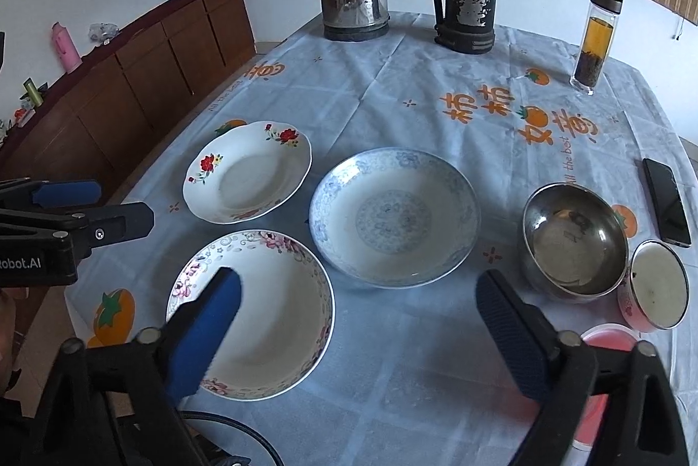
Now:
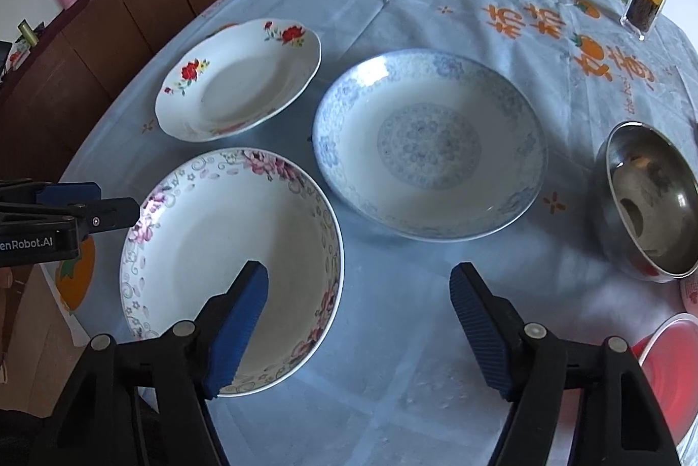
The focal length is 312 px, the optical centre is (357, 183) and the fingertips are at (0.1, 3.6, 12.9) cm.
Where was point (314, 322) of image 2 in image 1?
[315, 346]
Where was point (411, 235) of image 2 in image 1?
[381, 285]
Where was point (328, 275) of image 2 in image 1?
[324, 315]
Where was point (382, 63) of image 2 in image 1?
[357, 161]
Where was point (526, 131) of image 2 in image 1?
[466, 204]
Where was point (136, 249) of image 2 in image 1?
[178, 302]
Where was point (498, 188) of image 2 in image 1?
[443, 249]
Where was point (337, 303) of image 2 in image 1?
[330, 333]
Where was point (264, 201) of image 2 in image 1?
[276, 268]
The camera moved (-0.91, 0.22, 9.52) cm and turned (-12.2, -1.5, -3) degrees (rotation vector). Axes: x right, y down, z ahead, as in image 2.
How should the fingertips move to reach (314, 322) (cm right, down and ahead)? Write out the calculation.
Same point in image 1: (315, 346)
Lens distortion: too large to triangulate
Depth ≈ 17.2 cm
Right of the camera ≈ -2.6 cm
Down from the camera ≈ 8.2 cm
From the fingertips = (right, down, depth) − fingertips = (-2.6, 8.2, 17.2) − (0.1, 3.6, 12.9) = (-2.7, 4.6, 4.3) cm
Between the fingers? no
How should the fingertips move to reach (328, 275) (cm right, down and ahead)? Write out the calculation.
Same point in image 1: (324, 315)
Lens distortion: too large to triangulate
Depth ≈ 18.4 cm
Right of the camera ≈ -1.7 cm
Down from the camera ≈ 5.6 cm
From the fingertips = (right, down, depth) − fingertips = (-1.7, 5.6, 18.4) − (0.1, 3.6, 12.9) = (-1.8, 2.0, 5.5) cm
Between the fingers? no
